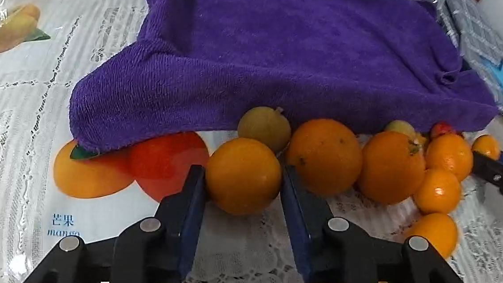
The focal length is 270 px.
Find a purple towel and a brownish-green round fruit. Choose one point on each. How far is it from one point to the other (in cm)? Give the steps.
Purple towel: pixel (238, 30), depth ~ 22.0 cm
Brownish-green round fruit: pixel (263, 125), depth ~ 13.6 cm
Difference in the image plane ~ 7.2 cm
Depth difference = 22.0 - 13.6 = 8.4 cm
Straight-line distance = sqrt(difference in the image plane**2 + depth difference**2) = sqrt(7.2**2 + 8.4**2) = 11.1 cm
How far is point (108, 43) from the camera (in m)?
0.184
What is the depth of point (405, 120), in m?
0.172
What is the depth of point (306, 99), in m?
0.149
